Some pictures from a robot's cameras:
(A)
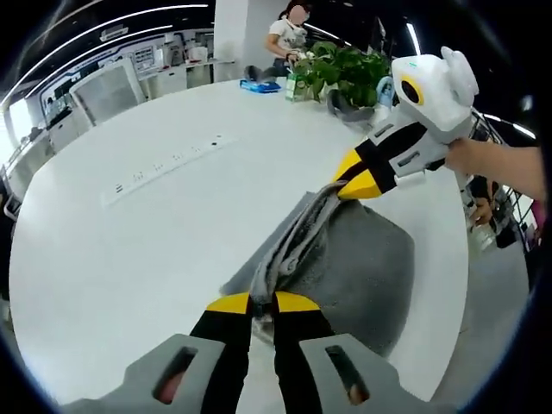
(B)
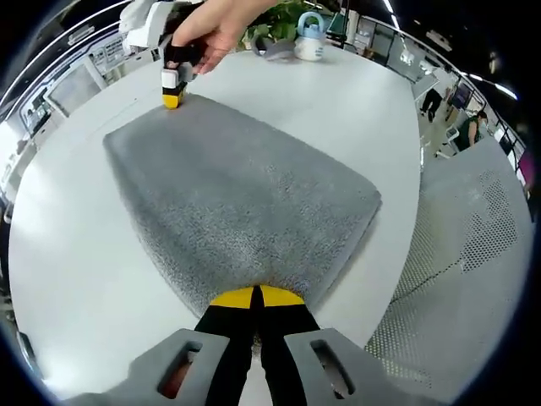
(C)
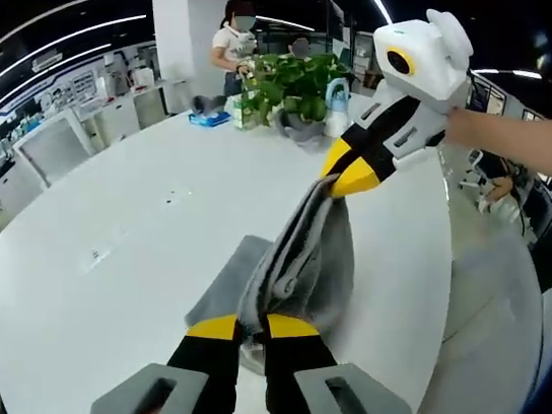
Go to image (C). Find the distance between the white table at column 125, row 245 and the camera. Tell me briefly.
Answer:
33.2 cm.
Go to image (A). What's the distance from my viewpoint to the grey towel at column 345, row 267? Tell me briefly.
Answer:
That's 18.0 cm.
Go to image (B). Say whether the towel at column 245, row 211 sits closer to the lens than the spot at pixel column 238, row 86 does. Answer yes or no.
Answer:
Yes
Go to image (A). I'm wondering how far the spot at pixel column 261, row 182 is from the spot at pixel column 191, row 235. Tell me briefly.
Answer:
It's about 12.7 cm.
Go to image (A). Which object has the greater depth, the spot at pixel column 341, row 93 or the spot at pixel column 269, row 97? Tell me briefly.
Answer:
The spot at pixel column 269, row 97 sits farther back.
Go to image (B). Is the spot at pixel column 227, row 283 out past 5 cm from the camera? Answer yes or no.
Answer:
Yes
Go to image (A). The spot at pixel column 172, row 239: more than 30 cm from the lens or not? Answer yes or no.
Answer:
No
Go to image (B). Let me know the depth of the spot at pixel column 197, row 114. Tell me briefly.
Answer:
About 21.2 cm from the camera.
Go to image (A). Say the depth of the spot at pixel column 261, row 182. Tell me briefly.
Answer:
It's about 27.1 cm away.
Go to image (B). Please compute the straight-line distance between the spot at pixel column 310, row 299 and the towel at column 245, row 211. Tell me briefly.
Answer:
About 8.0 cm, straight-line.
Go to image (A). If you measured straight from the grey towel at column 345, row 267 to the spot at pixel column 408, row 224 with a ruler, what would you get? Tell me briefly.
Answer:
About 17.2 cm.
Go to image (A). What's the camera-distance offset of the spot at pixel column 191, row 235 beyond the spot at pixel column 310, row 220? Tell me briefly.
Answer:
I'd say 4.0 cm.
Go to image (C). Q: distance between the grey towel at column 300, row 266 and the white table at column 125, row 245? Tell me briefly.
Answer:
Looks like 36.4 cm.
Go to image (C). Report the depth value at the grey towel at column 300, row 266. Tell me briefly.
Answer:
Roughly 13.2 cm from the viewpoint.
